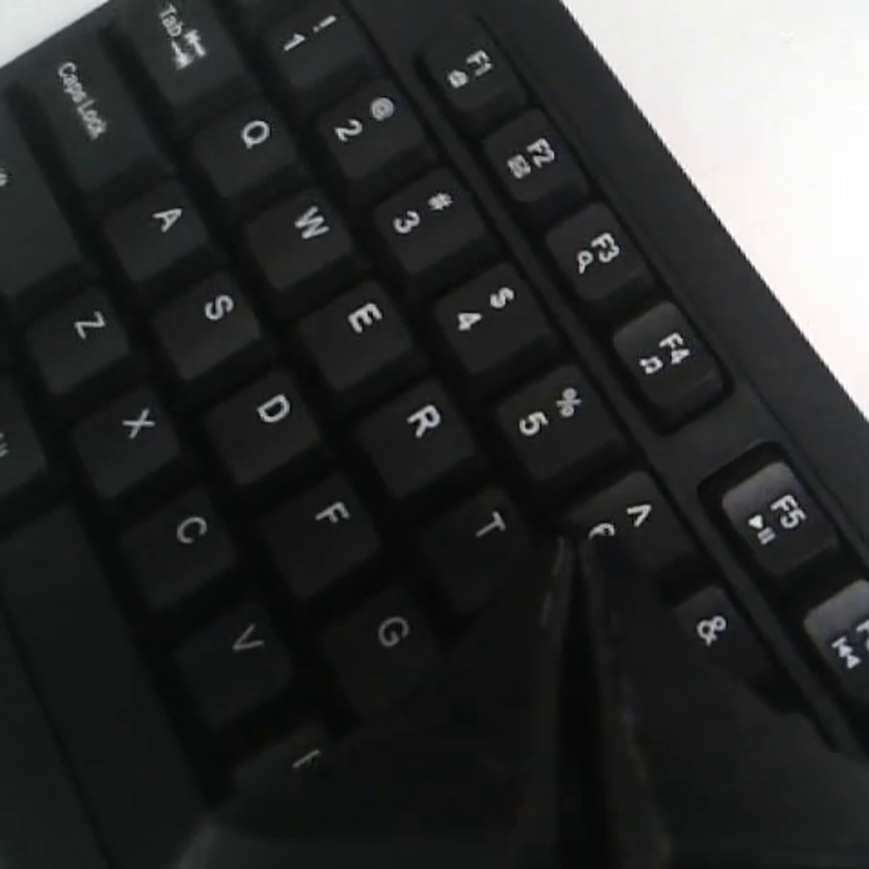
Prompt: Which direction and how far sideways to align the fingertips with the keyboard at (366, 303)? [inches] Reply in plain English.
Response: To line the gripper up with the keyboard at (366, 303), it needs to move 1.2 inches left.

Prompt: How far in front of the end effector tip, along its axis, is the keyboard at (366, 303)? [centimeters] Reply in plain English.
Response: To be level with the keyboard at (366, 303), the gripper must still advance 3.3 centimeters.

